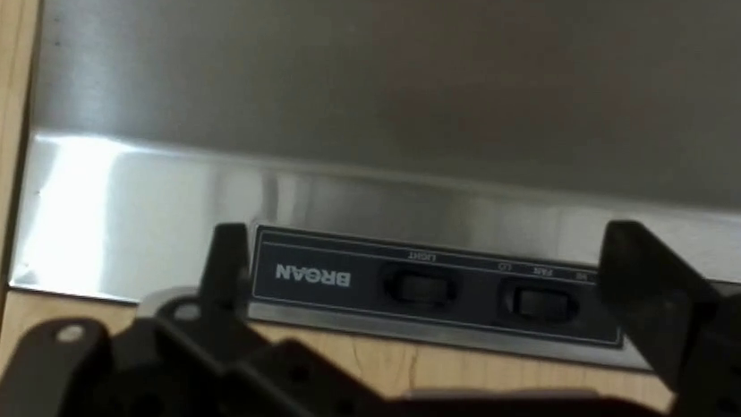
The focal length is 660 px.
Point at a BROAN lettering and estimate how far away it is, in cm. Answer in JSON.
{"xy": [319, 276], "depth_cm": 25.6}
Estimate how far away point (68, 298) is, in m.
0.261
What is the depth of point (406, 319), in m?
0.254
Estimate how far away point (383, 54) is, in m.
0.191
